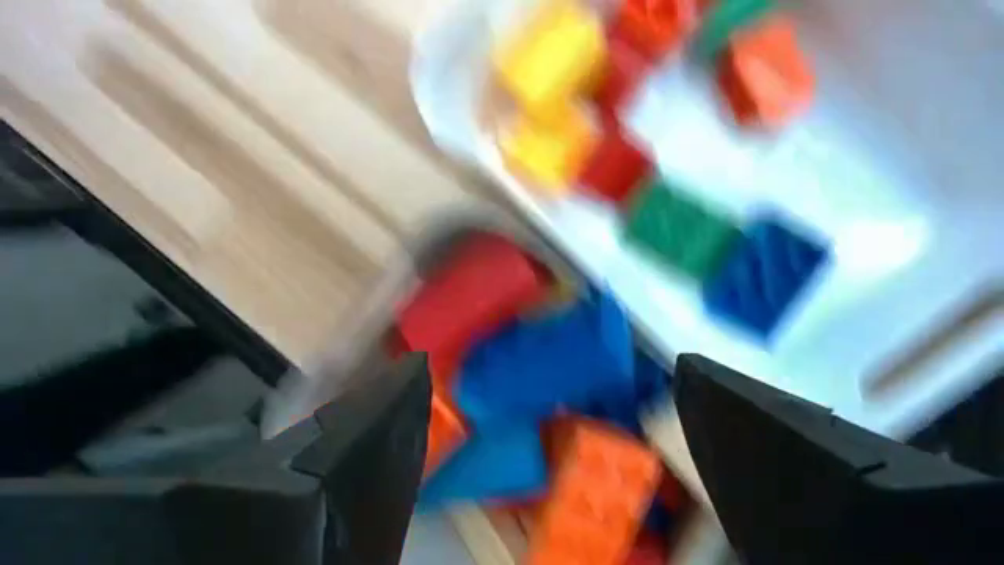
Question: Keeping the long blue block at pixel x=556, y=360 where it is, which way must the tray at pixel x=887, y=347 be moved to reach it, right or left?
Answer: left

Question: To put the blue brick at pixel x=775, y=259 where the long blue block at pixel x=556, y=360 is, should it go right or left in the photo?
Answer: left

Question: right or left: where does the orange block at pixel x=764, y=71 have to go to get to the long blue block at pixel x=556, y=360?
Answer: left

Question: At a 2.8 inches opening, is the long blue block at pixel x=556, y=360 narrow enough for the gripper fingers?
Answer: yes

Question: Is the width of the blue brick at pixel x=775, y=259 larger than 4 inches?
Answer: no

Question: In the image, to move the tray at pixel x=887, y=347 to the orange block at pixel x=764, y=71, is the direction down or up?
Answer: up

